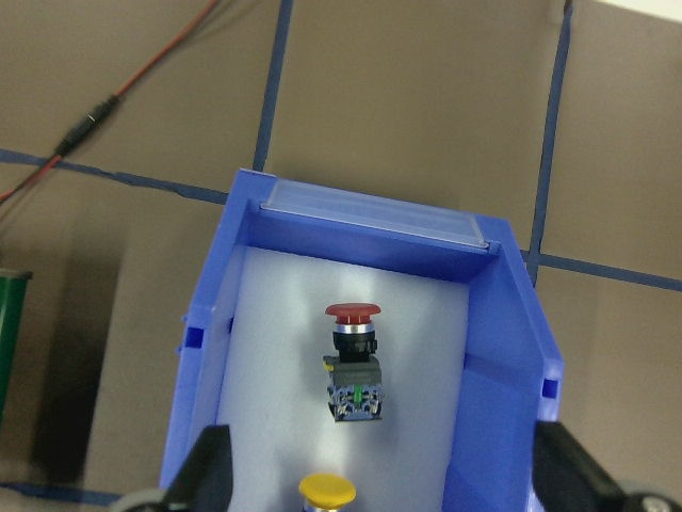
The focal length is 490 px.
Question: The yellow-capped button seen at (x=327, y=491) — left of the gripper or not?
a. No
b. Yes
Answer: b. Yes

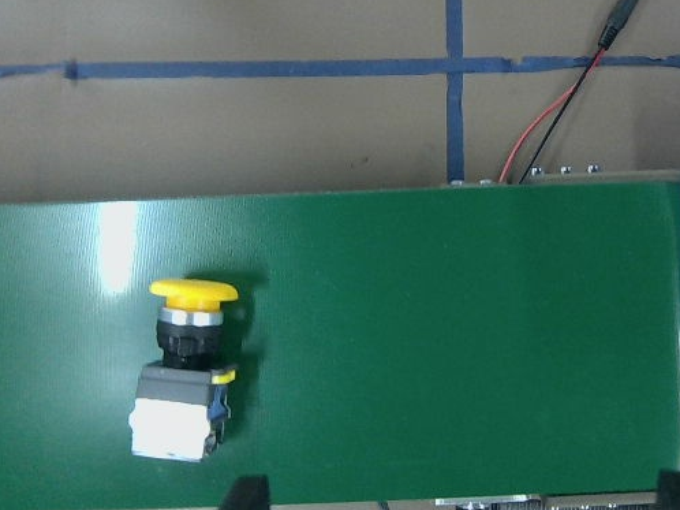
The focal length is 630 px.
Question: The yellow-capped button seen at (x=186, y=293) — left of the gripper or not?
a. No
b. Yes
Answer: b. Yes

